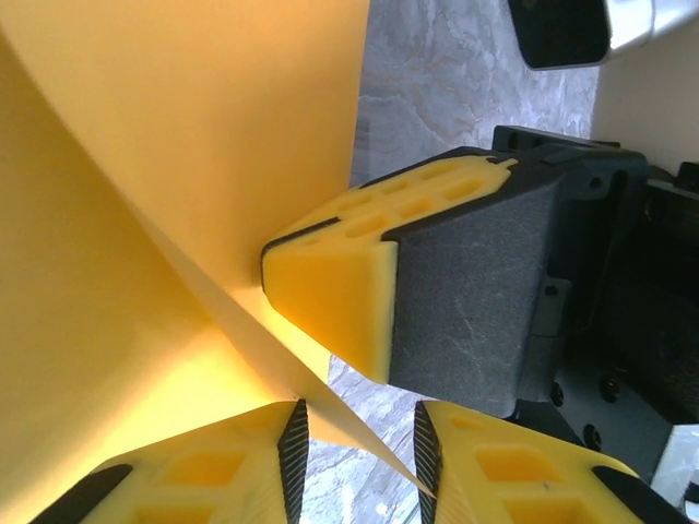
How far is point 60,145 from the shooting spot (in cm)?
7.3

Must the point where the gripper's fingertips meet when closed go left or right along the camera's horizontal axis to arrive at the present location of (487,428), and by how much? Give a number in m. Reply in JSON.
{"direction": "right", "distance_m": 0.022}

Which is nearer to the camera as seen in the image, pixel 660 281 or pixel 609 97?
pixel 660 281

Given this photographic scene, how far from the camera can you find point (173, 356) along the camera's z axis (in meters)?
0.101

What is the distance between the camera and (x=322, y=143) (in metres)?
0.124

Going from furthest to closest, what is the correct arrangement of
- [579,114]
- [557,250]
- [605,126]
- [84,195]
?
1. [579,114]
2. [605,126]
3. [557,250]
4. [84,195]

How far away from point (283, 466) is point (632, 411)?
72 millimetres

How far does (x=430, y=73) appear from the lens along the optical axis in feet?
0.531

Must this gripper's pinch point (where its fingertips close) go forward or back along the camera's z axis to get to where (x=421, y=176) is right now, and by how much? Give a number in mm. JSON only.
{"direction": "forward", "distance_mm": 25}

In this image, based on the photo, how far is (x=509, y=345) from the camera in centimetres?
9.7

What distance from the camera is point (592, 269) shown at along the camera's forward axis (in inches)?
3.89

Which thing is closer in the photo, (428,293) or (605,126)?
(428,293)

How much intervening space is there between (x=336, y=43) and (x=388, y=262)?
0.070 m

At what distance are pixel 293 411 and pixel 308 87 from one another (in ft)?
0.269

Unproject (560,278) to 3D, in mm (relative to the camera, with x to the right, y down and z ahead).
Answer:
(48, 4, 100)

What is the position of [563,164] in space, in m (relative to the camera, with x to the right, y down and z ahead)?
(0.044, -0.021, 0.091)

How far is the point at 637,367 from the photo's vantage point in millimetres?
91

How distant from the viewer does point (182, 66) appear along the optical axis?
0.086 m

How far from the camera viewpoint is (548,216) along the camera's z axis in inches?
3.41

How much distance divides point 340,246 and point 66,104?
0.055m

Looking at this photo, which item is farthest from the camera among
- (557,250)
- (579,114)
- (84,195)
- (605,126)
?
(579,114)

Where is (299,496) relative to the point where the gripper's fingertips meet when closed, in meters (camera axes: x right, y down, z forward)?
(-0.014, 0.017, 0.001)

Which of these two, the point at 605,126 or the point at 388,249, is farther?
the point at 605,126

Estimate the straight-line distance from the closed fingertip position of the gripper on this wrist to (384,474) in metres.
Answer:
0.150

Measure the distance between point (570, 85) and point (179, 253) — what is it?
338mm

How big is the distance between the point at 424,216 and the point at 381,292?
0.060ft

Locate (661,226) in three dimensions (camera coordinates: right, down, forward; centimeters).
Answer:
(6.6, -0.8, 9.1)
